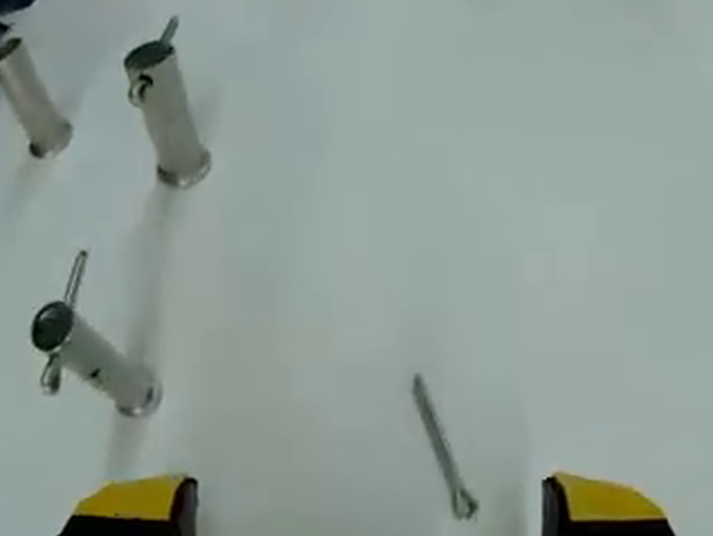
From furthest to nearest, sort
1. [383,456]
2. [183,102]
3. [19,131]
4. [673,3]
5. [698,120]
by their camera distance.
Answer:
1. [673,3]
2. [698,120]
3. [19,131]
4. [183,102]
5. [383,456]

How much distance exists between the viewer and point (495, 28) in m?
0.280

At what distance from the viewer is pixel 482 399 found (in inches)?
6.24

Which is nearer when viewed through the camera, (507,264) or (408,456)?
(408,456)

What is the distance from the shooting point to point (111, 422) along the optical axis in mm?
146

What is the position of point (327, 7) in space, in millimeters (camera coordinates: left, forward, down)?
(19, 279, -170)

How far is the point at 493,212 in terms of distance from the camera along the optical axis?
20.0 cm

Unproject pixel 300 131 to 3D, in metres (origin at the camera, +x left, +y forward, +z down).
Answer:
(0.026, 0.218, -0.064)

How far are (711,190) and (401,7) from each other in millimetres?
229

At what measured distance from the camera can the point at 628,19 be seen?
0.319 meters

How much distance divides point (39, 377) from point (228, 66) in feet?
0.614

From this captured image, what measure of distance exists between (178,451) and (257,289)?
0.066 metres

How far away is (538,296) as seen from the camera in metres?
0.180

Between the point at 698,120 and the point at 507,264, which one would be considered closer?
the point at 507,264

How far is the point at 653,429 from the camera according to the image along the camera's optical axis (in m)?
0.153

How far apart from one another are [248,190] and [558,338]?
0.141m

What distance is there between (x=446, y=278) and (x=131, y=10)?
0.290 m

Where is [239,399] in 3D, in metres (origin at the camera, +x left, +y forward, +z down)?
(0.040, 0.155, 0.045)

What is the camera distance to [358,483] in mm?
143

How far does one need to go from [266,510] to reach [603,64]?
1.058 ft

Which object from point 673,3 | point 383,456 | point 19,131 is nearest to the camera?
point 383,456

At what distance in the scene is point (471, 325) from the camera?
173 millimetres

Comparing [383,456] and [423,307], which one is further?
[423,307]
